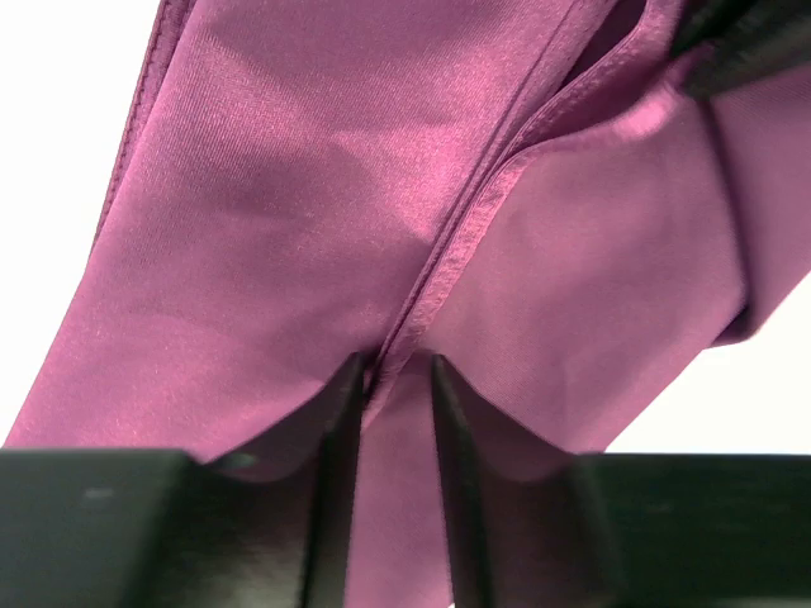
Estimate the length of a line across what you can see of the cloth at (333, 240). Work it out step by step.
Physical size ~ 16.7 cm
Edge pixels: (117, 164), (685, 365)
Apparent size = sqrt((685 - 117)**2 + (365 - 164)**2) = 603 px
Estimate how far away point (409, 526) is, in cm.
18.0
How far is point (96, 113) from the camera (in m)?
0.127
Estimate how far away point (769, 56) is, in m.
0.088
